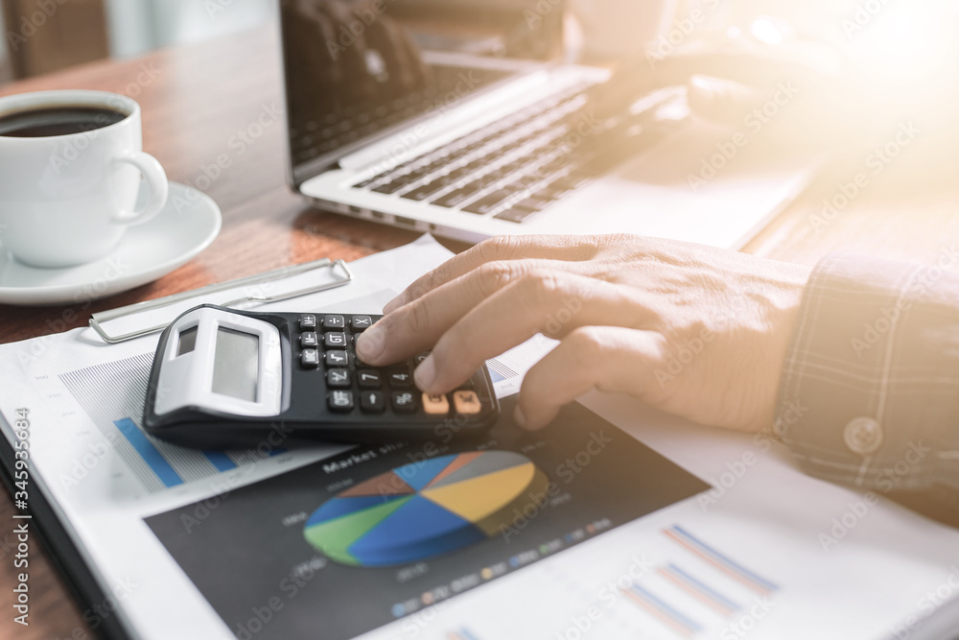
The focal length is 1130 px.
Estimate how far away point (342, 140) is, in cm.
67.4
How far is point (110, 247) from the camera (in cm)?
56.1
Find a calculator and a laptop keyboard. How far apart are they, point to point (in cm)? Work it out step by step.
Calculator: at (295, 385), depth ≈ 42.2 cm
Laptop keyboard: at (515, 163), depth ≈ 67.0 cm
Offset across the image ≈ 14.7 cm
Depth offset = 67.0 - 42.2 = 24.8 cm
Straight-line distance = sqrt(offset across the image^2 + depth offset^2) = sqrt(14.7^2 + 24.8^2) = 28.8 cm
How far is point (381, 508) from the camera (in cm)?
38.6
